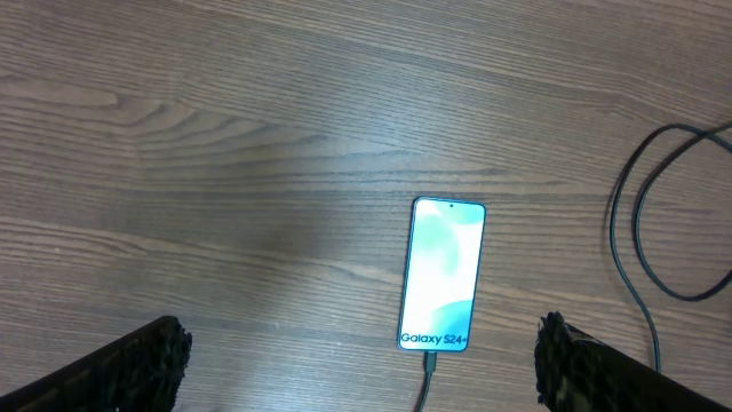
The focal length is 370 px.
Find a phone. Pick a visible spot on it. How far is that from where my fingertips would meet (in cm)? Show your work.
Where the fingertips would meet: at (363, 338), depth ~ 9.5 cm
Phone: at (448, 221), depth ~ 37.3 cm
Forward = object depth - fingertip depth = 37.3 - 9.5 = 27.8 cm
Right of the fingertips ~ 8.3 cm
Down from the fingertips ~ -1.9 cm
Straight-line distance = sqrt(forward**2 + right**2 + down**2) = sqrt(27.8**2 + 8.3**2 + (-1.9)**2) = 29.1 cm
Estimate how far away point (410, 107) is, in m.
0.36
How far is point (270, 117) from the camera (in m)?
0.35
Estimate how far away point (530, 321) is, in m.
0.41
